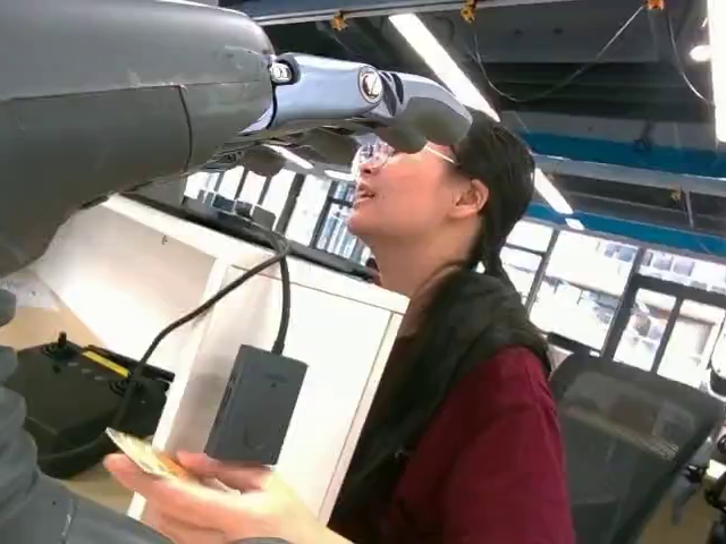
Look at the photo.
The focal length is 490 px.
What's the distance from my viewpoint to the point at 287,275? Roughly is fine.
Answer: 35 cm
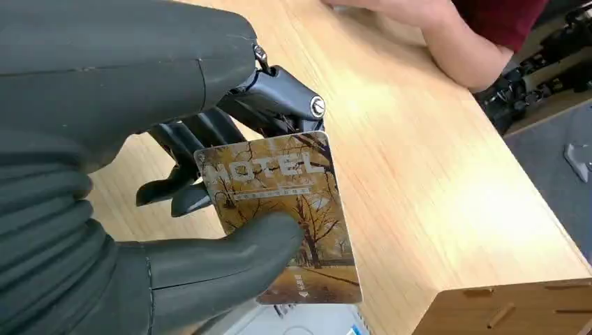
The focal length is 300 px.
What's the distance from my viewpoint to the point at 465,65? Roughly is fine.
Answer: 46 cm
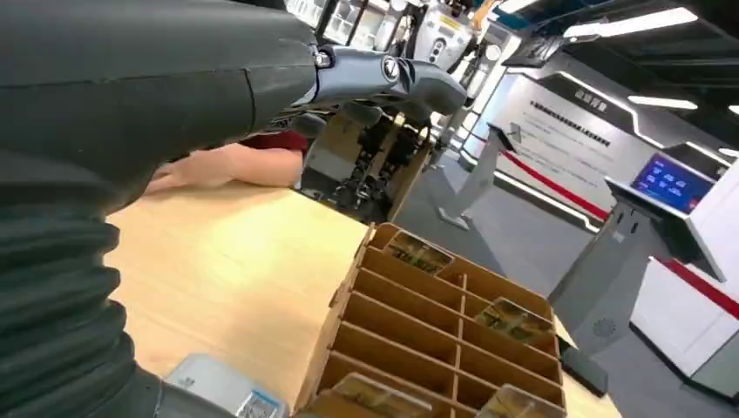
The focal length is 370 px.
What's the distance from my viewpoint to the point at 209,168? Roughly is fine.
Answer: 53 cm
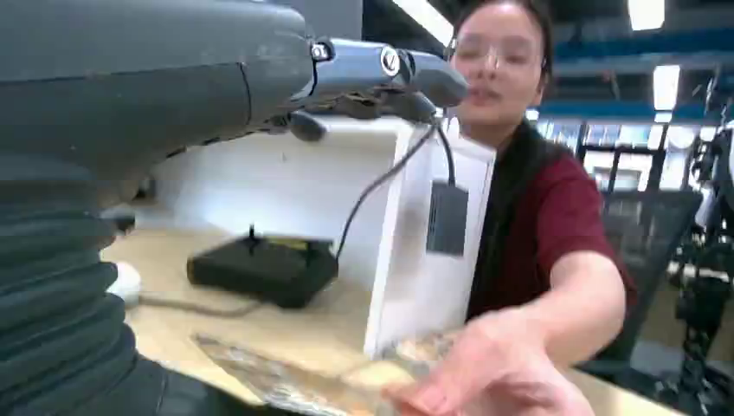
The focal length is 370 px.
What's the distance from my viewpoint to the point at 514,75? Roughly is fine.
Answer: 57 cm
